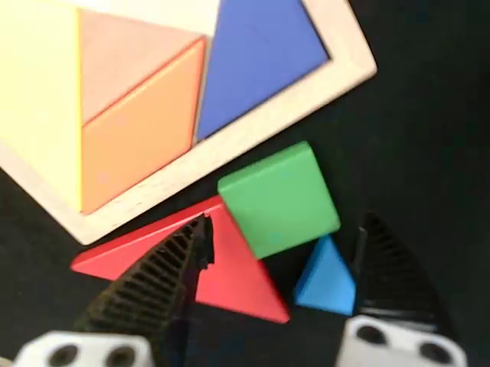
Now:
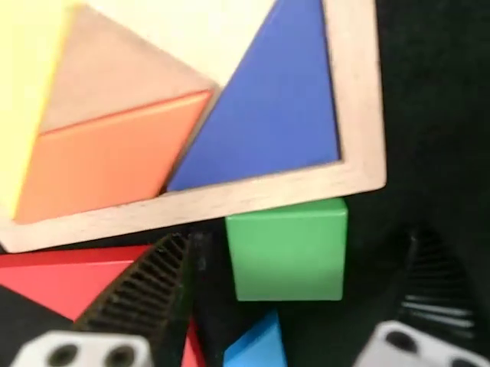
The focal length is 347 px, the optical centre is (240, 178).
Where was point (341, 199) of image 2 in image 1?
[344, 97]
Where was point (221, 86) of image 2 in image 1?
[211, 33]
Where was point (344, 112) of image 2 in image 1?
[318, 15]
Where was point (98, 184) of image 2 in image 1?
[140, 155]
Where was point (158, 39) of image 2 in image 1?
[150, 12]
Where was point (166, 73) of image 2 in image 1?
[165, 38]
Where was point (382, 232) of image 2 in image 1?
[391, 117]
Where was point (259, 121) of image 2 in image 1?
[252, 50]
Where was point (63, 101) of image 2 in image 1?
[92, 92]
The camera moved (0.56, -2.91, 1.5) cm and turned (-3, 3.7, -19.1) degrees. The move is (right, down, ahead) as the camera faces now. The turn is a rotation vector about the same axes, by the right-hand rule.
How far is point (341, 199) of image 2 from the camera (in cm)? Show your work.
In image 1: (344, 97)
Lens distortion: small
With the camera's turn undone = (344, 97) rotated by (3, -3.7, 19.1) degrees = (345, 114)
Shift in y = 114 - 199 = -85 px
Pixels from centre = 114 - 178 = -64 px
Depth = (focal length * move down - pixels from centre * move ahead) / shift = (347 * (-2.91) - (-64) * 1.5) / (-85) = (-1009.77 - (-96)) / (-85) = -913.77 / (-85) = 10.8 cm
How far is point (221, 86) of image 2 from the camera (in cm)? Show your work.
In image 1: (211, 33)
Lens distortion: small
With the camera's turn undone = (211, 33) rotated by (3, -3.7, 19.1) degrees = (241, 6)
Shift in y = 6 - 86 = -80 px
Pixels from centre = 6 - 178 = -172 px
Depth = (focal length * move down - pixels from centre * move ahead) / shift = (347 * (-2.91) - (-172) * 1.5) / (-80) = (-1009.77 - (-258)) / (-80) = -751.77 / (-80) = 9.4 cm
